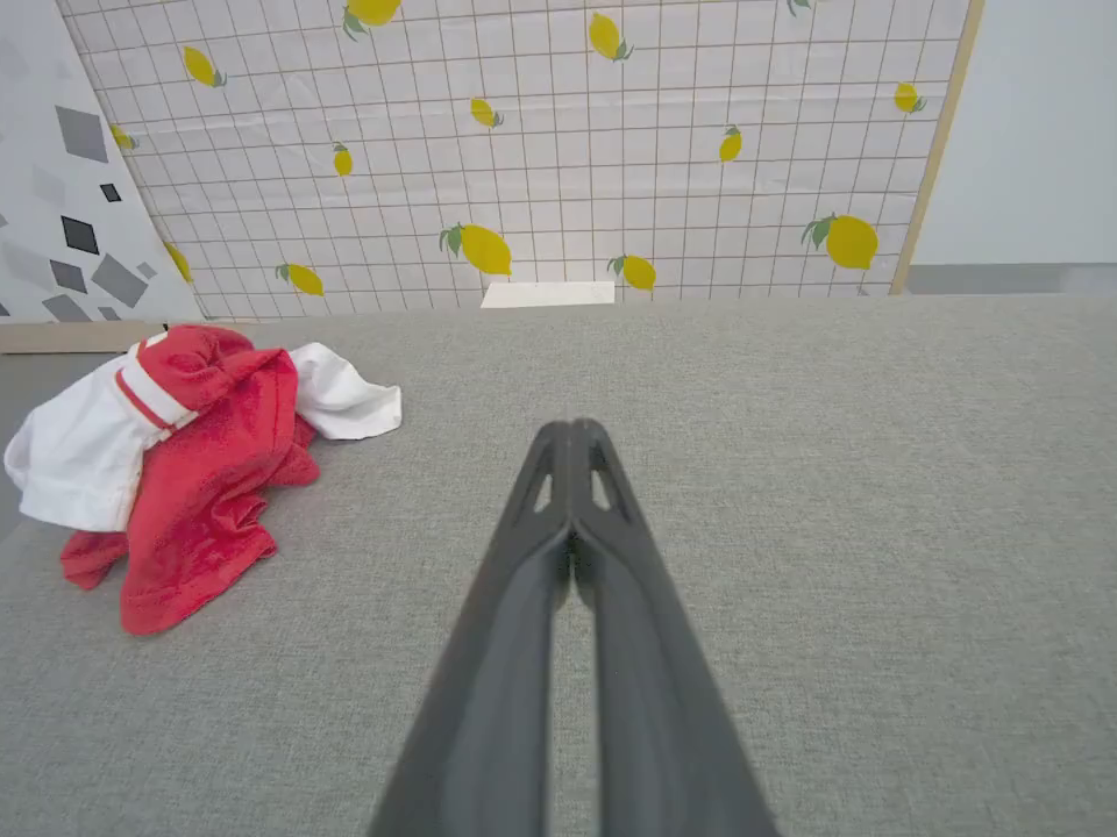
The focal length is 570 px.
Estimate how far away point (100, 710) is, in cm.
21.9
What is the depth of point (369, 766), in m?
0.194
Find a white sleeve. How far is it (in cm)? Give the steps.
Position in the image: (349, 408)
Edges: (298, 376), (392, 429)
Span in pixels = √((392 - 298)² + (429 - 376)²) = 108 px
True span ≈ 5.9 cm
Depth = focal length × true span / span in pixels = 570 × 5.9 / 108 = 31.1 cm
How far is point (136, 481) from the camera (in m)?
0.242
